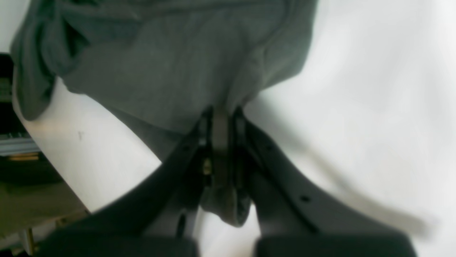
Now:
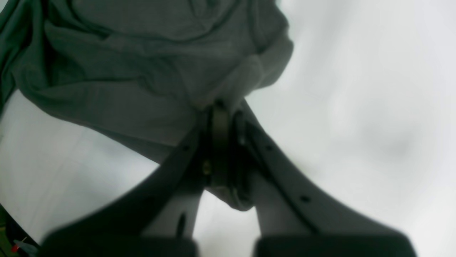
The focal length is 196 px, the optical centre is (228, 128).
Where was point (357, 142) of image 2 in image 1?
out of view
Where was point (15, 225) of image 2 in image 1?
hidden
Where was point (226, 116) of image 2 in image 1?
on the gripper
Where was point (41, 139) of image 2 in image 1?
[116, 134]
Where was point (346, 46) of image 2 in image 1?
out of view
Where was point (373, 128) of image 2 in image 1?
out of view
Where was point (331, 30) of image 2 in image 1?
out of view
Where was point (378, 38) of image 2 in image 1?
out of view
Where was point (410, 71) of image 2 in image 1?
out of view
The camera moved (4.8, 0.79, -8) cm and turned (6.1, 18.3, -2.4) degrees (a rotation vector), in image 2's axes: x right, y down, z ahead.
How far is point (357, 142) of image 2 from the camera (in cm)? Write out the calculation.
In image 1: out of view, so can't triangulate
Depth: about 16.7 cm
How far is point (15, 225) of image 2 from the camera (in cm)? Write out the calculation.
In image 1: hidden, so can't triangulate
Depth: about 25.9 cm
